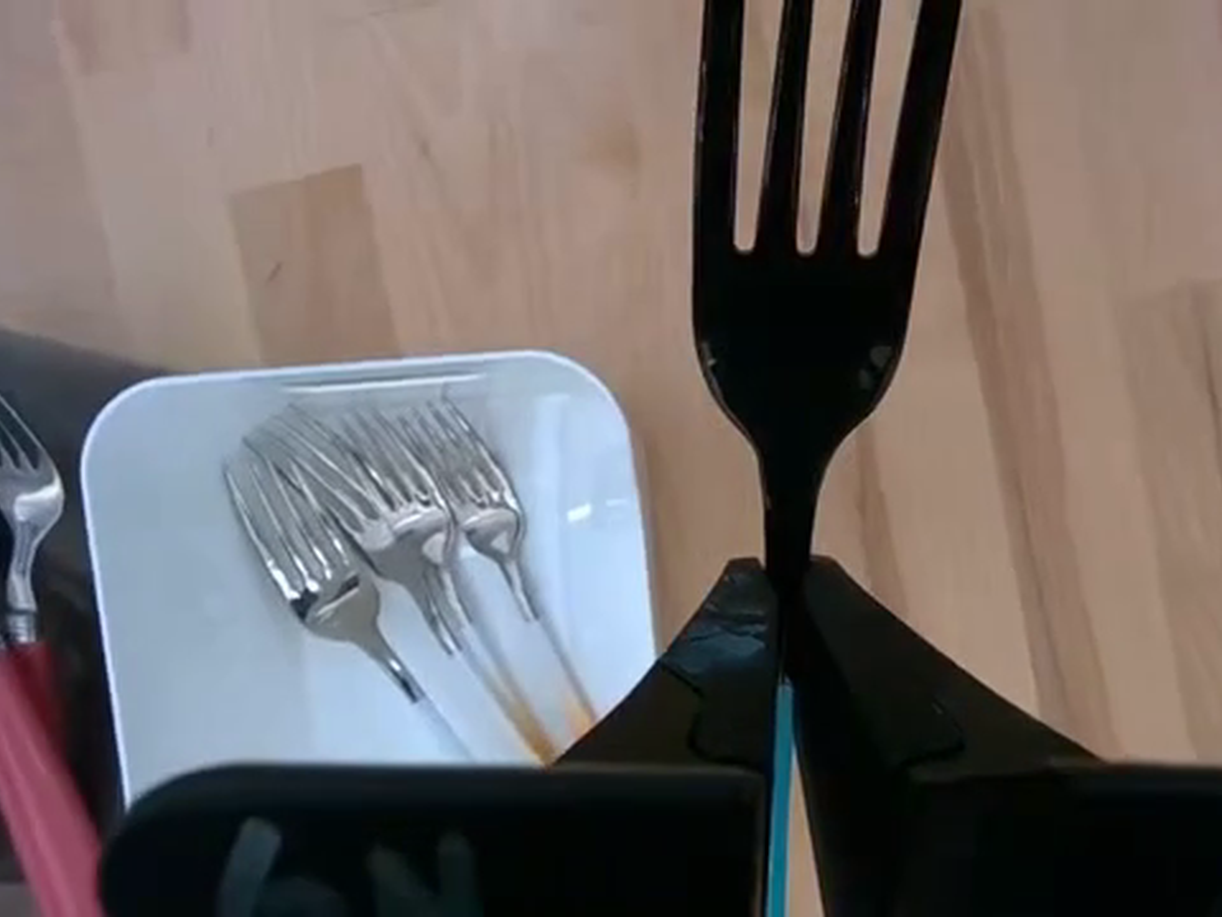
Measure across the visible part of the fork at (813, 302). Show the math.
Real size ≈ 2.6 cm
Edges: (694, 289), (907, 313)
Size in the image = √((907 - 694)² + (313 - 289)²) = 214 px
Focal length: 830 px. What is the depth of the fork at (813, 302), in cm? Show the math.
Depth = focal length × real size / size in the image = 830 × 2.6 / 214 = 10.1 cm
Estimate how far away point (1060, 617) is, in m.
0.269
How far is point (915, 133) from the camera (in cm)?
9.5
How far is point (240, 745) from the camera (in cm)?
24.5
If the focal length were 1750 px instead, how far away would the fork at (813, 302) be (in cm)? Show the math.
Depth = focal length × real size / size in the image = 1750 × 2.6 / 214 = 21.3 cm
